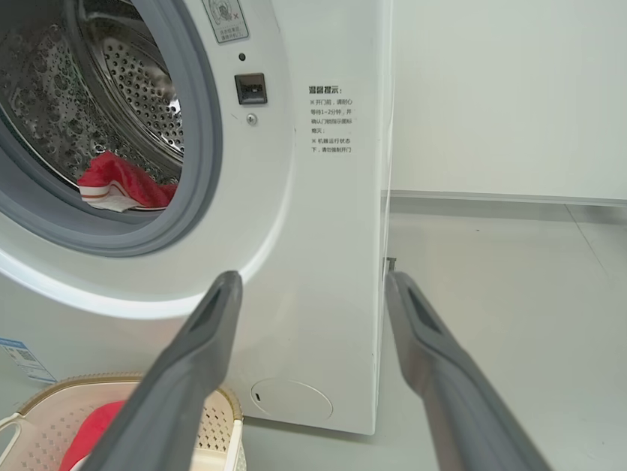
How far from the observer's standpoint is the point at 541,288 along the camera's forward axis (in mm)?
730

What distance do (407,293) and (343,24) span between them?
18.1 cm

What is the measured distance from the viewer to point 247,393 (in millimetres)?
465

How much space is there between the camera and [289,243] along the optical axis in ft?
1.02

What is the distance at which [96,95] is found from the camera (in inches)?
24.46

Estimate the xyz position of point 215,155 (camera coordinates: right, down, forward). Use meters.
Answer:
(-0.079, -0.064, 0.295)

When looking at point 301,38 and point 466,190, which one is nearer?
point 301,38

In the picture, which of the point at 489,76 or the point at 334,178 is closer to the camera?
the point at 334,178

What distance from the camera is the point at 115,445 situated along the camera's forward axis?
54 mm

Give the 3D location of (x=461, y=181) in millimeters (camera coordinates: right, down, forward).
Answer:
(348, -127, 890)

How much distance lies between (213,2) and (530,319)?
27.23 inches

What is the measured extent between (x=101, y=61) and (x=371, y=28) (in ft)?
1.95

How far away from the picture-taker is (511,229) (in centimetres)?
88.8

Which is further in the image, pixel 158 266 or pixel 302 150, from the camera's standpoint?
pixel 158 266

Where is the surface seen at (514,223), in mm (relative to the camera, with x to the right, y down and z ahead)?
(483, -29, 906)

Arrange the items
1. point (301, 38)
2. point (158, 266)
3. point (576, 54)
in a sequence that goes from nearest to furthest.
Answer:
point (301, 38) < point (158, 266) < point (576, 54)

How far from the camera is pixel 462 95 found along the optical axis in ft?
2.54

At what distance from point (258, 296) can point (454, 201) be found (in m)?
0.79

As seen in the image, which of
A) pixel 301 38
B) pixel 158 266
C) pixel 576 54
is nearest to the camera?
pixel 301 38

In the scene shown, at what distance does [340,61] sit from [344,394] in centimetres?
35.4

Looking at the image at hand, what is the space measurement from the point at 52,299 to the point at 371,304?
37.3 centimetres

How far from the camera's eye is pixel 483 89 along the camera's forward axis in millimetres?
759

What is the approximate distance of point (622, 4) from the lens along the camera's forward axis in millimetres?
631
